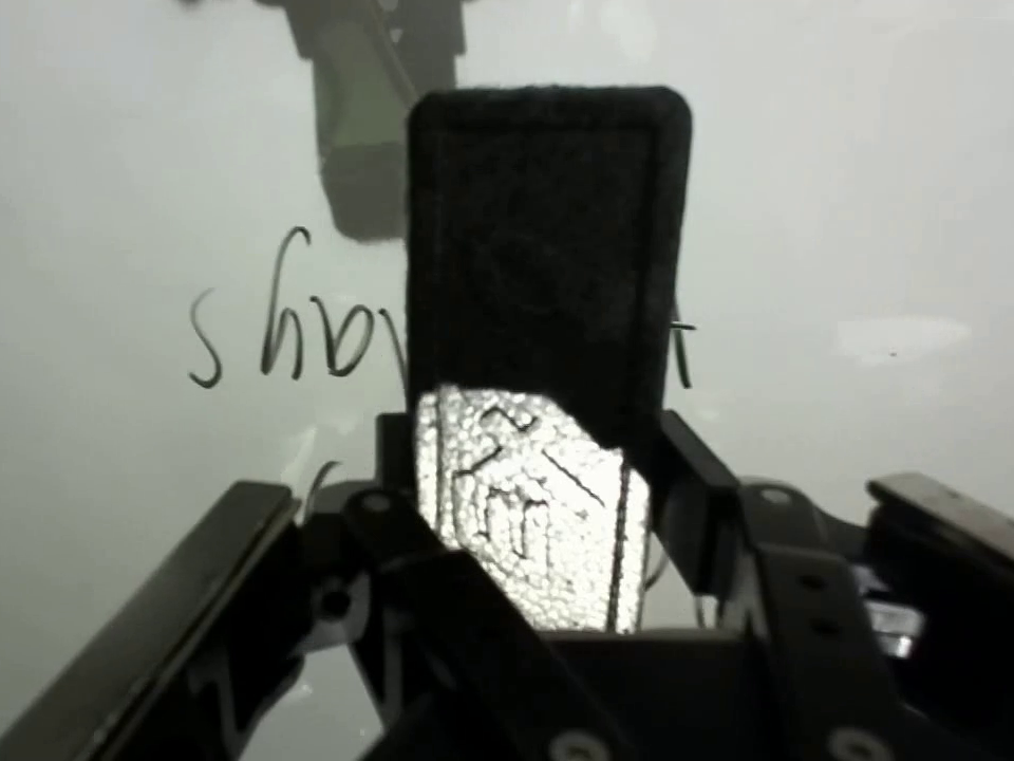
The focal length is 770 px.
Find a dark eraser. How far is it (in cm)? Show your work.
Position in the image: (546, 165)
Endpoints: (546, 396), (550, 88)
Apparent span = sqrt((550 - 546)^2 + (396 - 88)^2) = 308 px
Real span ≈ 5.5 cm
Depth = focal length * real span / apparent span = 770 * 5.5 / 308 = 13.8 cm
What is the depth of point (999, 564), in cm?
10.6
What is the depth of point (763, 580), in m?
0.096
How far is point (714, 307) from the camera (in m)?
0.327
